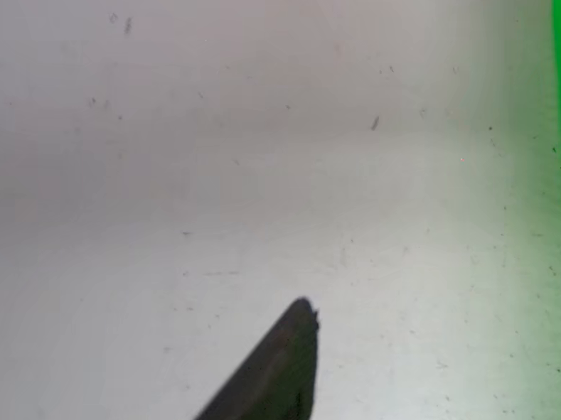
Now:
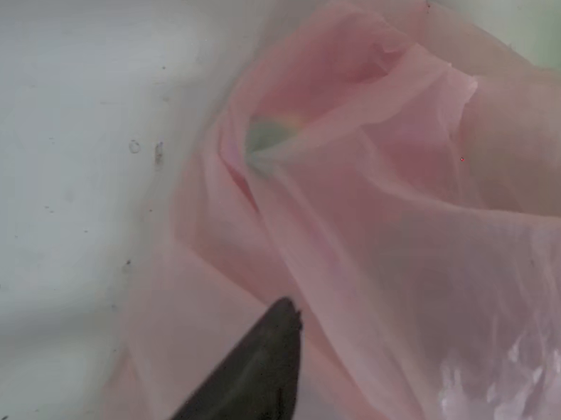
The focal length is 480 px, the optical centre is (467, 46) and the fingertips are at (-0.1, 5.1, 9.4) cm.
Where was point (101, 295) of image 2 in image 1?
[72, 123]
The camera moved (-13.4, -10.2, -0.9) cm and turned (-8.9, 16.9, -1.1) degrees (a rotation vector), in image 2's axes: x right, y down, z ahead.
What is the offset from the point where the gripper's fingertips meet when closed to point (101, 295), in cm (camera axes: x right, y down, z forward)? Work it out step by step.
Match in image 1: (72, 123)
Lens distortion: small
Corrected for the turn = (72, 123) rotated by (8.9, -16.9, 1.1) degrees = (-245, 50)
Disparity in x = -245 - 101 = -346 px
Pixels from centre = -245 - 467 = -712 px
Depth = (focal length * move right - pixels from centre * move ahead) / disparity = (480 * (-13.4) - (-712) * (-0.9)) / (-346) = (-6432 - 640.8) / (-346) = -7072.8 / (-346) = 20.4 cm
Right of the camera ≈ -15.6 cm
Down from the camera ≈ 10.0 cm
From the fingertips = (right, down, depth) - fingertips = (-15.6, 10.0, 20.4) - (-0.1, 5.1, 9.4) = (-15.5, 4.9, 11.0) cm
Would closing now pinch that exact spot? no
